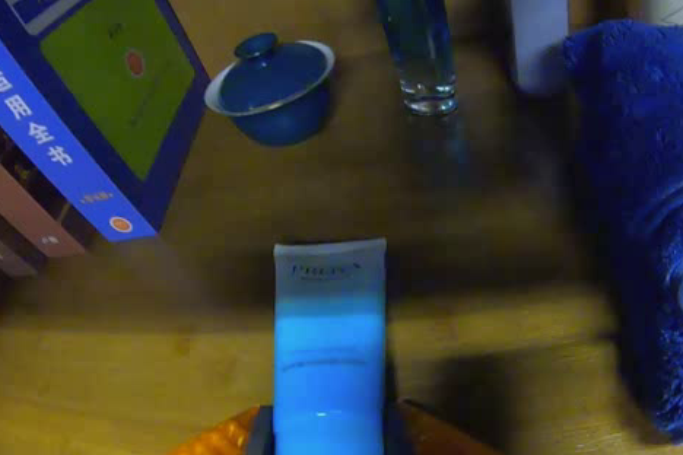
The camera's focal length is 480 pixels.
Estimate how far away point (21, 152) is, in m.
0.221
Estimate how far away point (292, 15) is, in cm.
30.2
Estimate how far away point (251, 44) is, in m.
0.242
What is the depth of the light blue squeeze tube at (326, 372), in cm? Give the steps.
Actual span ≈ 3.5 cm
Opposite edges: (273, 372), (384, 372)
Span in pixels = 384 - 273 = 111 px
Distance = focal length * actual span / span in pixels = 480 * 3.5 / 111 = 15.1 cm
